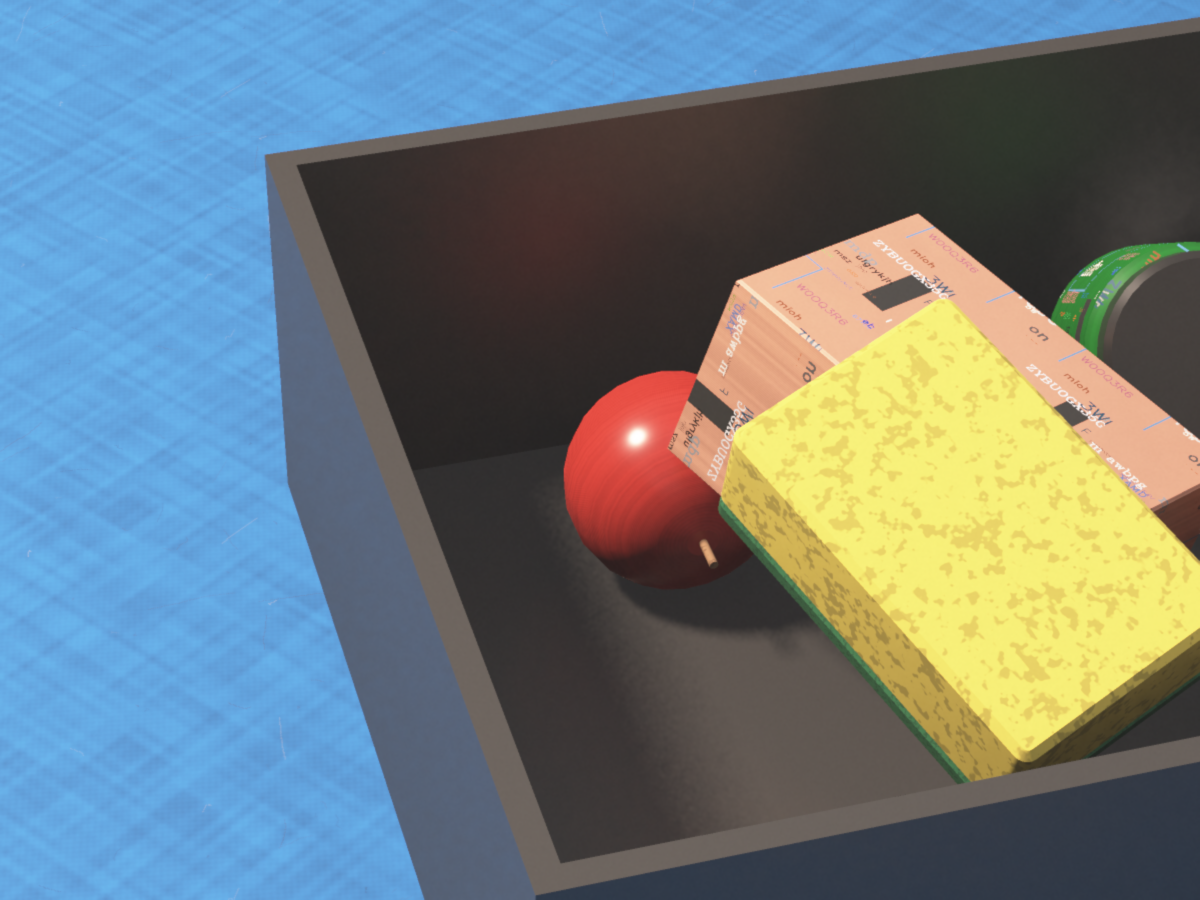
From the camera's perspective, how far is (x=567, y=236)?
95.0 cm

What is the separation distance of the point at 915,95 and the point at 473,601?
0.199 metres

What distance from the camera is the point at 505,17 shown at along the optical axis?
1207 millimetres

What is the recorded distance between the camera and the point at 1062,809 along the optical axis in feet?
2.352

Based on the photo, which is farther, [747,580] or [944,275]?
[747,580]

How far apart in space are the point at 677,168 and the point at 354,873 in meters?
0.232

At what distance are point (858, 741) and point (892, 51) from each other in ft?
1.230

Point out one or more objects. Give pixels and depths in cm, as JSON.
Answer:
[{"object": "sponge", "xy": [968, 551], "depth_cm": 76.2}]

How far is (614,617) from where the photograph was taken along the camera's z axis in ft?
3.067

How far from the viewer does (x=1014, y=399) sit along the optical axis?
30.89 inches

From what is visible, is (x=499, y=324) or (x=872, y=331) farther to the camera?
(x=499, y=324)

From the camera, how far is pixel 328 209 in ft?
3.022

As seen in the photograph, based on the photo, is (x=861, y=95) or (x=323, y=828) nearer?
(x=323, y=828)

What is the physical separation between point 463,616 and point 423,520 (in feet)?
0.122

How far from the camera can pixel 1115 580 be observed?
761 millimetres

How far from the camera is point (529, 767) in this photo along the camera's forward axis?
2.905 feet

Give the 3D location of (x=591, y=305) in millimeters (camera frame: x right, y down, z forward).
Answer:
(-3, -44, 968)

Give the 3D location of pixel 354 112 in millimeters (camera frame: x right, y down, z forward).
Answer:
(-88, -121, 1154)
